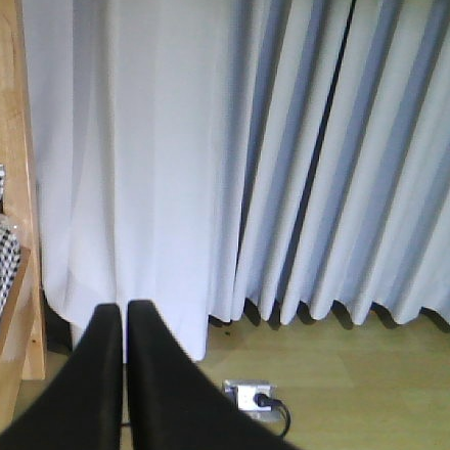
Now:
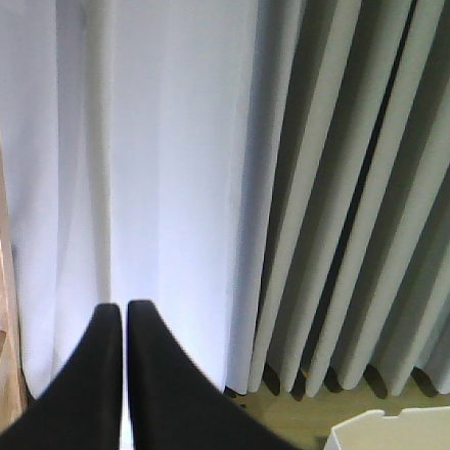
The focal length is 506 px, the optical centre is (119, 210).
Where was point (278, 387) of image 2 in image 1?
[258, 319]
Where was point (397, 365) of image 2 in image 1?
[358, 298]
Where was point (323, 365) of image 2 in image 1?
[295, 297]
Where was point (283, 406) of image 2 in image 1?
[263, 334]
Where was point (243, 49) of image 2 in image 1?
[221, 17]
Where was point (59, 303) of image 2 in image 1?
[73, 229]
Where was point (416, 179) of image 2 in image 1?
[368, 130]
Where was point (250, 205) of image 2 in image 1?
[230, 152]
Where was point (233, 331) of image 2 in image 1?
[218, 264]
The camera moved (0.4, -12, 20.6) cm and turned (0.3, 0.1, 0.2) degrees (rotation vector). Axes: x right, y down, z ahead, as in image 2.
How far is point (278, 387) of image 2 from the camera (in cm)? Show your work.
Same point in image 1: (258, 319)
Lens distortion: small
Without the rotation = (258, 319) rotated by (-0.3, -0.1, -0.2) degrees = (258, 321)
Shift in y = 321 - 387 = -66 px
Pixels from centre = 321 - 210 = 111 px
Depth = (focal length · move down - pixels from centre · move ahead) / shift = (506 · (-12) - 111 · 20.6) / (-66) = (-6072 - 2286.6) / (-66) = -8358.6 / (-66) = 126.6 cm
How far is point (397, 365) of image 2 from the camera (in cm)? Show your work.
Same point in image 1: (358, 298)
Lens distortion: small
Without the rotation = (358, 298) rotated by (-0.3, -0.1, -0.2) degrees = (357, 300)
Shift in y = 300 - 365 = -65 px
Pixels from centre = 300 - 210 = 90 px
Depth = (focal length · move down - pixels from centre · move ahead) / shift = (506 · (-12) - 90 · 20.6) / (-65) = (-6072 - 1854) / (-65) = -7926 / (-65) = 121.9 cm
